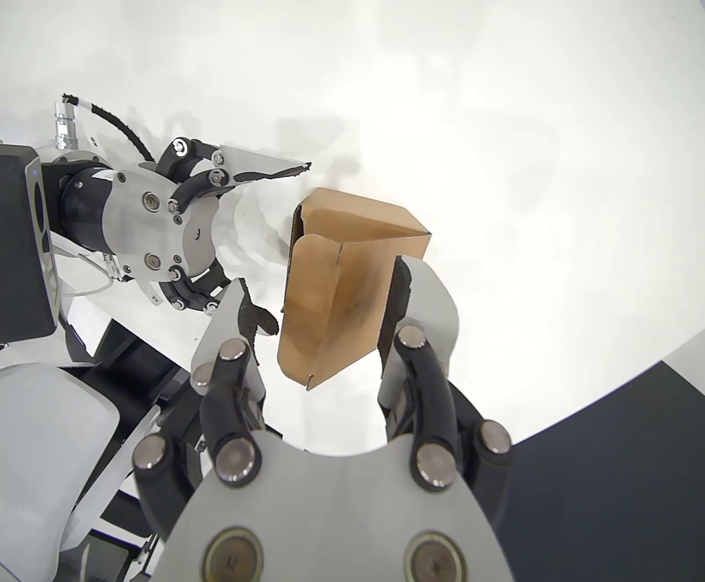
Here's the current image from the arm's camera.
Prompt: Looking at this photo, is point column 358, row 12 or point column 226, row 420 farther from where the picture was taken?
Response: Point column 358, row 12.

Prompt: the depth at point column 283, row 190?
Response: 23.2 cm.

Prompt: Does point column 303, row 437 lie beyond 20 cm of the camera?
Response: Yes.

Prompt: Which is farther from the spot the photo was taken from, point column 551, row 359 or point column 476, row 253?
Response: Point column 551, row 359.

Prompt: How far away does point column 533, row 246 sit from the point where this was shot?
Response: 23.5 cm.

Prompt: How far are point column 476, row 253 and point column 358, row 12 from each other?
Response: 21.3 cm.

